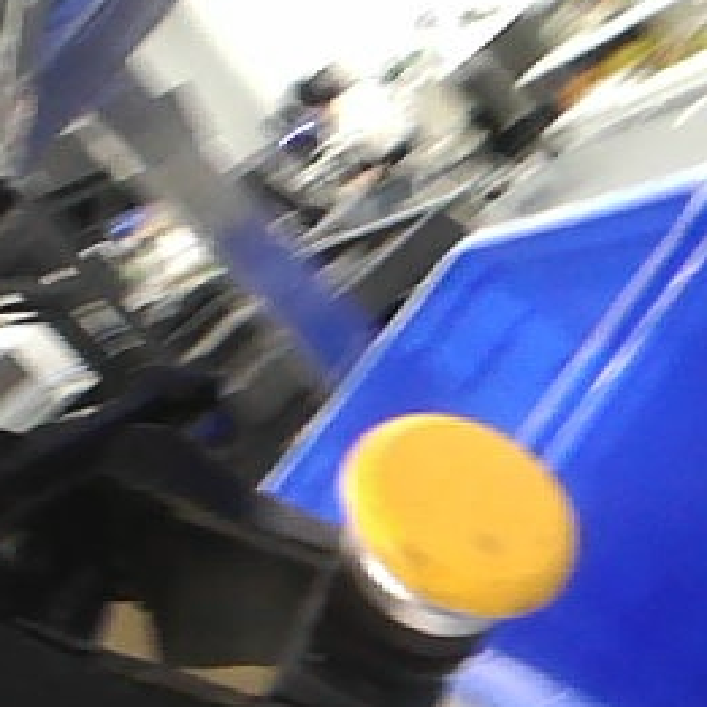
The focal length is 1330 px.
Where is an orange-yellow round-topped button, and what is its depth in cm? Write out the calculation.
Pixel: (453, 505)
Edge pixels: (355, 447), (562, 585)
Apparent size = √((562 − 355)² + (585 − 447)²) = 249 px
Actual size ≈ 3.7 cm
Depth = focal length × actual size / apparent size = 1330 × 3.7 / 249 = 19.8 cm
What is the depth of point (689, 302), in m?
0.659
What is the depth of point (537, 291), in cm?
104.5
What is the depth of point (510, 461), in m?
0.209
